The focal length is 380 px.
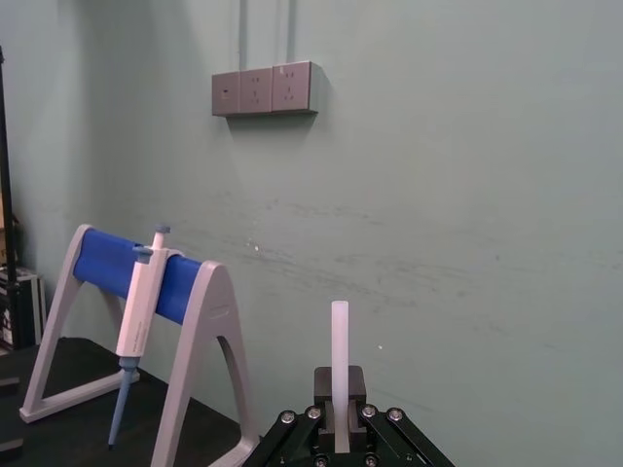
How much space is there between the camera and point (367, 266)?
709 mm

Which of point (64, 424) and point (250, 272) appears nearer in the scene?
point (64, 424)

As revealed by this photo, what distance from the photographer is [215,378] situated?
0.976 meters

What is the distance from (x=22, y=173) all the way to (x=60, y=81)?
47.4cm

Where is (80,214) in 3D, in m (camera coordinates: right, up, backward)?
(-0.791, 0.085, -1.280)

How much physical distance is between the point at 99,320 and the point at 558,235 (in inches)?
55.14

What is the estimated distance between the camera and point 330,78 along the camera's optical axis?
0.712 m

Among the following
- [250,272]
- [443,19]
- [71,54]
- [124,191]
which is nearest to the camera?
[443,19]

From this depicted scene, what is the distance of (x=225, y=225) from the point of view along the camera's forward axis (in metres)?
0.902

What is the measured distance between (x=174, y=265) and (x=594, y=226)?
0.542m

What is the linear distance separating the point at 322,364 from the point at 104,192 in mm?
872

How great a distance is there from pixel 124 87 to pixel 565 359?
119.9 cm

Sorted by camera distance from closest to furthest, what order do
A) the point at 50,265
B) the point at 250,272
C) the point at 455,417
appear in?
1. the point at 455,417
2. the point at 250,272
3. the point at 50,265

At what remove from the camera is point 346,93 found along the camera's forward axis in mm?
698

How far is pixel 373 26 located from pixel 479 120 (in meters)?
0.251

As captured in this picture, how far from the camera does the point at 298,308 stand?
80.7 centimetres

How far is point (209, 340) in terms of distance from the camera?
400mm

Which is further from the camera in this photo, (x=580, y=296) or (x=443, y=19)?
(x=443, y=19)

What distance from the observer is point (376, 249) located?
69.6 cm

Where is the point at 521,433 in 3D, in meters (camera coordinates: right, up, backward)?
(0.321, -0.302, -0.592)

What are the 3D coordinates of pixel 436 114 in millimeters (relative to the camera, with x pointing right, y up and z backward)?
(195, 202, -614)

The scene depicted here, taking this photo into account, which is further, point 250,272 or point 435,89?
point 250,272

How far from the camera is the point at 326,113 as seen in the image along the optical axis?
0.725 metres
